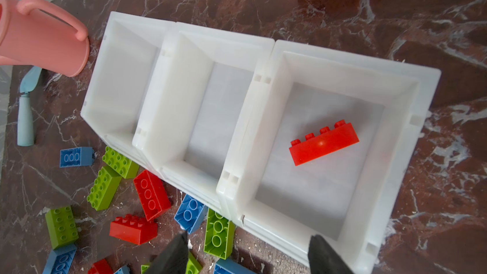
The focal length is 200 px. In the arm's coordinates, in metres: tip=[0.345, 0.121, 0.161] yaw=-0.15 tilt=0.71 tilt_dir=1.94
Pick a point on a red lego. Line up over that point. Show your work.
Red lego: at (323, 142)
Going straight down, the gripper lands at: (292, 193)
Gap right in the image ~ 0.037 m
Gap up in the image ~ 0.052 m
Image right, in the arm's axes = (cos(yaw), sin(yaw)) = (cos(-0.15), sin(-0.15)) = (0.989, -0.149)
Image up, in the arm's axes = (-sin(yaw), cos(yaw)) = (0.149, 0.989)
Move = gap right * image right + gap up * image up = 0.037 * (0.989, -0.149) + 0.052 * (0.149, 0.989) = (0.044, 0.046) m
New position = tip + move = (0.345, 0.121) + (0.044, 0.046) = (0.389, 0.167) m
Length of the move = sqrt(0.044**2 + 0.046**2) = 0.064 m
Lined up to begin with (within 0.02 m)? 0.064 >= 0.02, so no
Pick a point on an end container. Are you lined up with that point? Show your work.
End container: at (351, 59)
Going straight down, the gripper lands at: (292, 193)
Gap right in the image ~ 0.061 m
Gap up in the image ~ 0.108 m
Image right, in the arm's axes = (cos(yaw), sin(yaw)) = (cos(-0.15), sin(-0.15)) = (0.989, -0.149)
Image up, in the arm's axes = (-sin(yaw), cos(yaw)) = (0.149, 0.989)
Move = gap right * image right + gap up * image up = 0.061 * (0.989, -0.149) + 0.108 * (0.149, 0.989) = (0.076, 0.098) m
New position = tip + move = (0.345, 0.121) + (0.076, 0.098) = (0.421, 0.219) m
Length of the move = sqrt(0.076**2 + 0.098**2) = 0.124 m
Lined up (within 0.02 m)? 0.124 >= 0.02, so no
